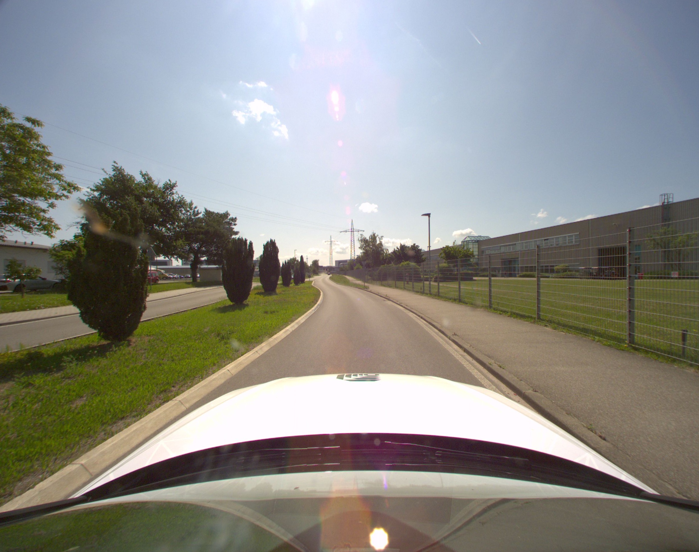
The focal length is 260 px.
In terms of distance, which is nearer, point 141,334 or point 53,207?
point 141,334

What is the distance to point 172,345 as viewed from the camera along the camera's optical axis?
546 centimetres

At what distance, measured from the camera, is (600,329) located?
5.40 metres

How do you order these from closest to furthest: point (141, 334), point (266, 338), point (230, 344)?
point (230, 344)
point (266, 338)
point (141, 334)

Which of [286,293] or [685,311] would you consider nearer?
[685,311]

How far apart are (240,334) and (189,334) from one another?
1275 mm

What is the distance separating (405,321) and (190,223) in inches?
1390

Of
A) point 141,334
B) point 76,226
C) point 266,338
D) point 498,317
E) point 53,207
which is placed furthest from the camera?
point 76,226

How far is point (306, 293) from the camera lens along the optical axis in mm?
19359

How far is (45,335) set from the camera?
22.6ft

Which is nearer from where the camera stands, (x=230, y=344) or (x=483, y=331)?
(x=230, y=344)

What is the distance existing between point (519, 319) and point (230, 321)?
28.7 ft

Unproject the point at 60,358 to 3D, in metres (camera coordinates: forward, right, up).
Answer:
(4.38, -4.92, -1.39)

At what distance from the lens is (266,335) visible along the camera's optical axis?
6.30 m

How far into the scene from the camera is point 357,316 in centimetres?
969

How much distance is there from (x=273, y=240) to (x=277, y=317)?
11911 millimetres

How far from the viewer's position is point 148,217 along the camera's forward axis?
27590mm

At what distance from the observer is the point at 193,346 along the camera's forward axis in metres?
5.44

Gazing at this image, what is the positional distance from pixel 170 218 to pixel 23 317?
2552cm

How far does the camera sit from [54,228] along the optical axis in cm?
1503

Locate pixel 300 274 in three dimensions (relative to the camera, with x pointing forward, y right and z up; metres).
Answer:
(33.75, -7.00, 0.04)

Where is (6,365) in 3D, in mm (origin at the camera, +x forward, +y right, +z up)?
(3913, -5207, -1345)

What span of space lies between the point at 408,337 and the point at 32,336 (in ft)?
31.7
